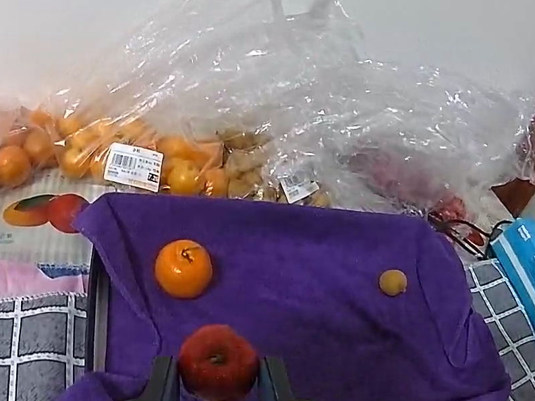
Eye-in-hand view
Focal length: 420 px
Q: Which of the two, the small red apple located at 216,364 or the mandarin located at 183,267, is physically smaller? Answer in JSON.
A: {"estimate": "small red apple"}
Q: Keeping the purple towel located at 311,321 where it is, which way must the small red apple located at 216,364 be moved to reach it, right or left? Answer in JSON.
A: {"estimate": "right"}
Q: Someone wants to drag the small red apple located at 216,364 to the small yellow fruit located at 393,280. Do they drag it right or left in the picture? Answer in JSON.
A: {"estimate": "right"}
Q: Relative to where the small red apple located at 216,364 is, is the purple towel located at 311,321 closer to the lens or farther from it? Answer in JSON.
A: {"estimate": "farther"}
